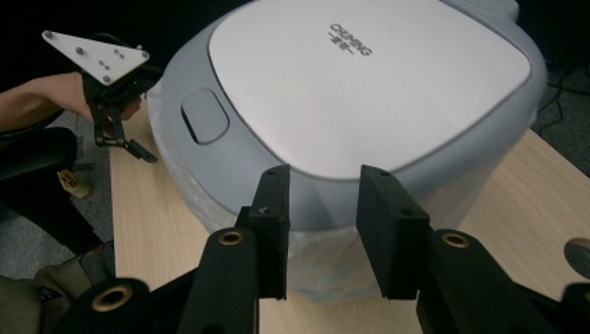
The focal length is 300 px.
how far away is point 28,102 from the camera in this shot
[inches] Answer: roughly 15.6 inches
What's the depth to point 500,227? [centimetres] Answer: roughly 35.8 centimetres
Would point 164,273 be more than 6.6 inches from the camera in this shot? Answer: yes
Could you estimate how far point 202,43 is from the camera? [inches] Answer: roughly 7.8 inches
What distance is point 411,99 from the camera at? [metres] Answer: roughly 0.150 metres
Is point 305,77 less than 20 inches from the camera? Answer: yes
